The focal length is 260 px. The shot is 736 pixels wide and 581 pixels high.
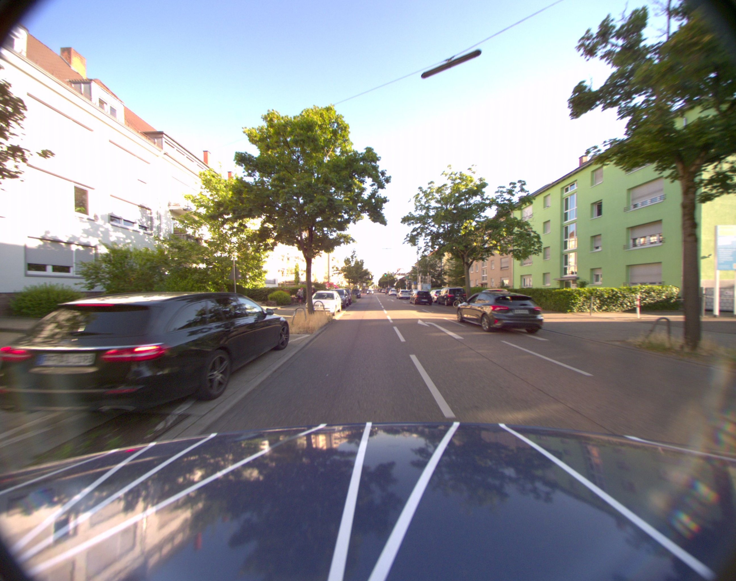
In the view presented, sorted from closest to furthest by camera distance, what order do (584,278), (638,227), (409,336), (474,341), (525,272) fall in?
(474,341)
(409,336)
(638,227)
(584,278)
(525,272)

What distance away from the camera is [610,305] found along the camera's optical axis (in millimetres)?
14856

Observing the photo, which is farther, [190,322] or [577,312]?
[577,312]

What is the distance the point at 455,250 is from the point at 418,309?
6.29 meters

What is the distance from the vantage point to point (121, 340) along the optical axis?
272 cm

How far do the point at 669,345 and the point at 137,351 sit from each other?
10.7 metres

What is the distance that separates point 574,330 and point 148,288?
17.7 meters

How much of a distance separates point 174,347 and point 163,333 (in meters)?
0.20

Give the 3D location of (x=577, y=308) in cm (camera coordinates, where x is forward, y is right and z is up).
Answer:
(1488, 1198, -88)

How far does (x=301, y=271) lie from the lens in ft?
139

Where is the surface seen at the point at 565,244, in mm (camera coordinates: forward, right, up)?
(25097, 19025, 4752)

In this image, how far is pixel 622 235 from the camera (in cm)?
1897

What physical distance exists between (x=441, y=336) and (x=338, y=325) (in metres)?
5.43

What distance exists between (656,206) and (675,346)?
1692 centimetres

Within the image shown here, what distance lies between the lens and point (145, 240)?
16.4m

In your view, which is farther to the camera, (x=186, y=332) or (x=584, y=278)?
(x=584, y=278)

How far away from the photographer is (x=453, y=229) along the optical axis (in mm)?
23354

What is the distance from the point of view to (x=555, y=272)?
2595 cm

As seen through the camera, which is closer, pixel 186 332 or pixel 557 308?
pixel 186 332

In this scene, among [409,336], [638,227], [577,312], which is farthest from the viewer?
[638,227]

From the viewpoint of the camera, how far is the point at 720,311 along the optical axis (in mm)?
13770

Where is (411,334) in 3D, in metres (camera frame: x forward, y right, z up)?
(8.96, 1.45, -1.42)

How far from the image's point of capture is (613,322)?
37.3ft
